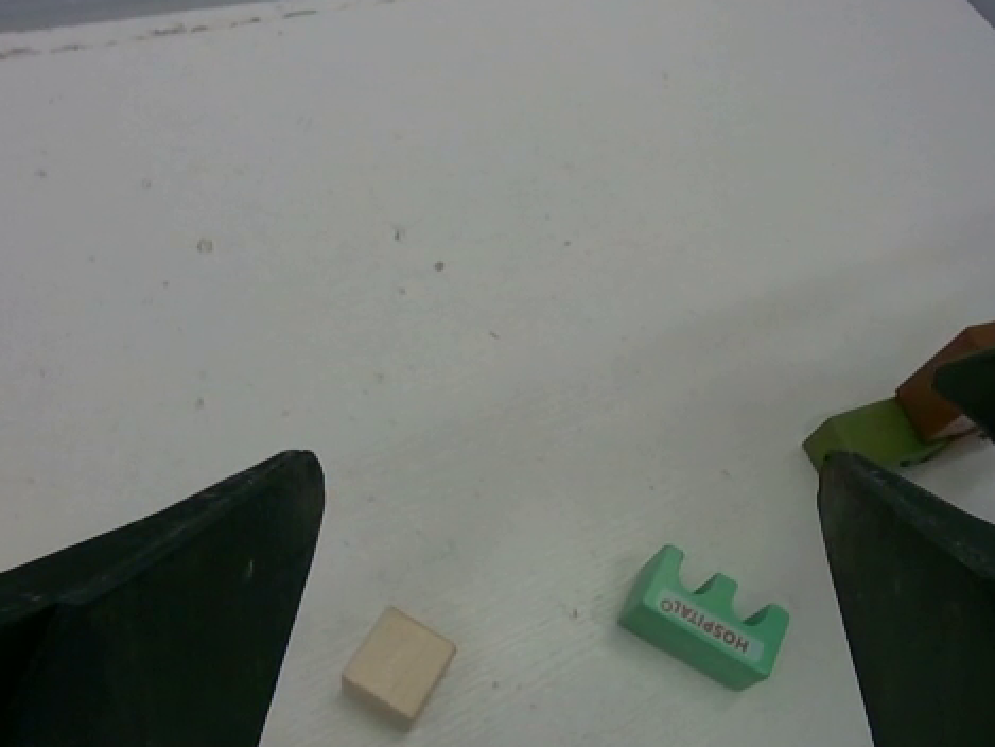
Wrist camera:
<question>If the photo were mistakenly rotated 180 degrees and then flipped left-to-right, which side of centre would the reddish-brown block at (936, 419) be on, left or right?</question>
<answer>Right.</answer>
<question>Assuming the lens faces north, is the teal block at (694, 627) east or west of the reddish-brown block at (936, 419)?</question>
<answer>West.</answer>
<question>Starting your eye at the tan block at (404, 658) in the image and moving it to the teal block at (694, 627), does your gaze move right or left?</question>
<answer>Right.</answer>
